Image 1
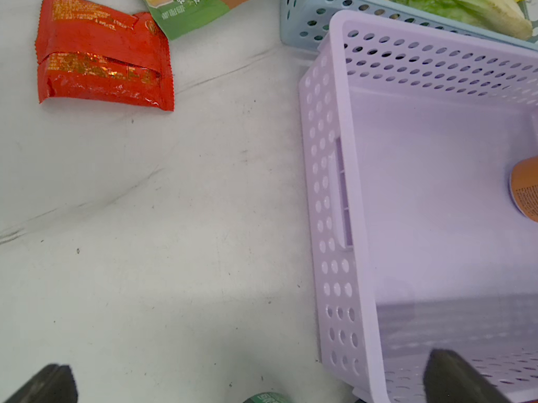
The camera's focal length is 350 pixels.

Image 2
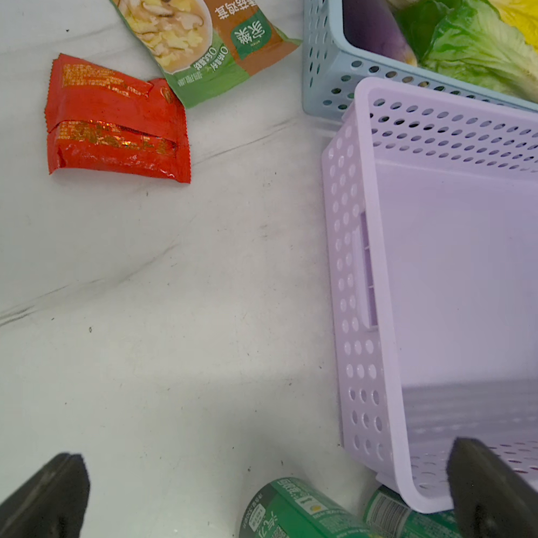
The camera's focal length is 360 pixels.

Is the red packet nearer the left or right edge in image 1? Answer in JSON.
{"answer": "left"}

